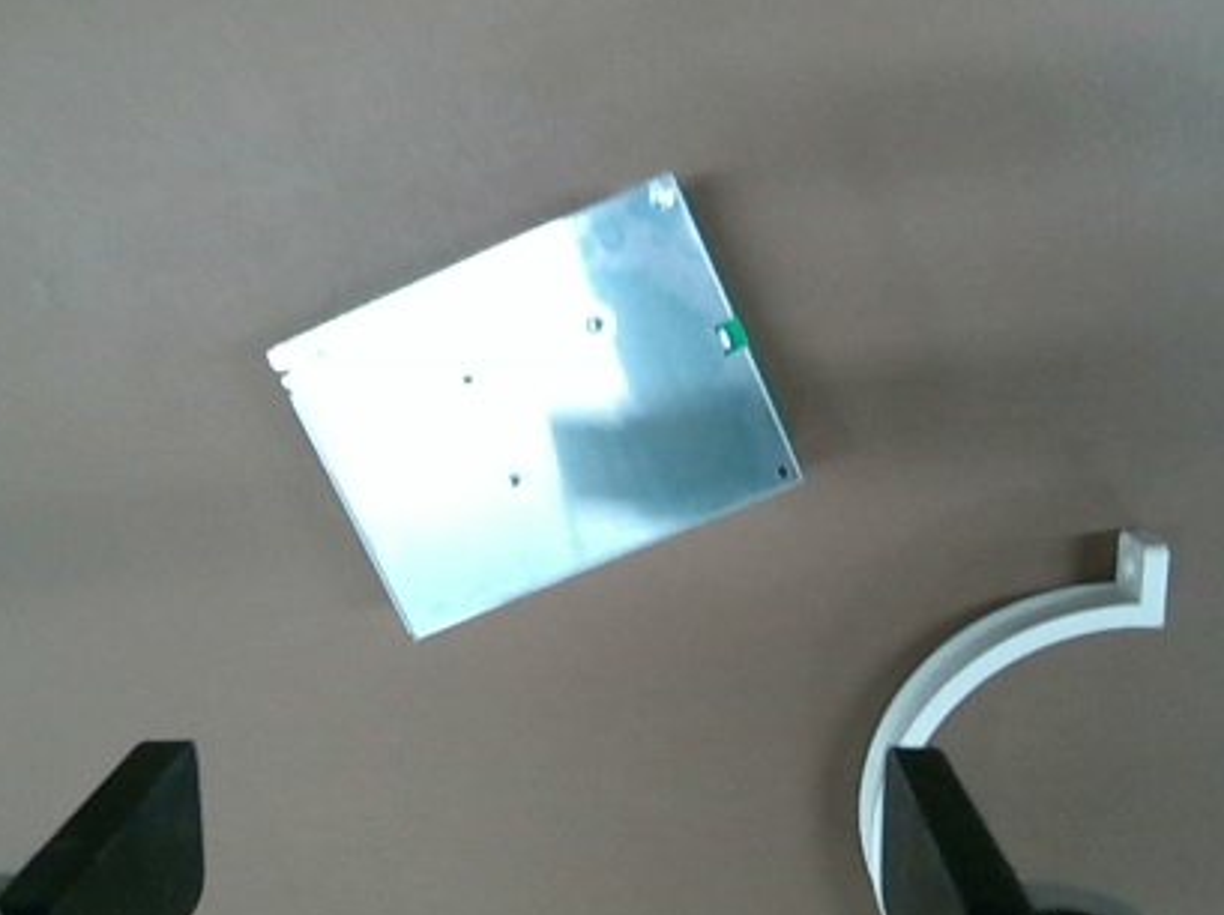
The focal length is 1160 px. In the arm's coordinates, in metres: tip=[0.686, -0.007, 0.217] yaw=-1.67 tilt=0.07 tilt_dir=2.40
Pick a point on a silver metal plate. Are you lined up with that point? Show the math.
Silver metal plate: at (540, 411)
Spot straight below the gripper: (607, 491)
Error right in the picture ≈ -0.018 m
Error up in the picture ≈ 0.024 m
Picture right, in the arm's axes = (cos(yaw), sin(yaw)) = (cos(-1.67), sin(-1.67)) = (-0.099, -0.995)
Picture up, in the arm's axes = (-sin(yaw), cos(yaw)) = (0.995, -0.099)
Move = error right * picture right + error up * picture up = -0.018 * (-0.099, -0.995) + 0.024 * (0.995, -0.099) = (0.026, 0.016) m
Target = tip + move = (0.686, -0.007) + (0.026, 0.016) = (0.712, 0.009) m
Distance to move = sqrt(0.026^2 + 0.016^2) = 0.031 m
Lined up (within 0.02 m)? 0.031 >= 0.02, so no
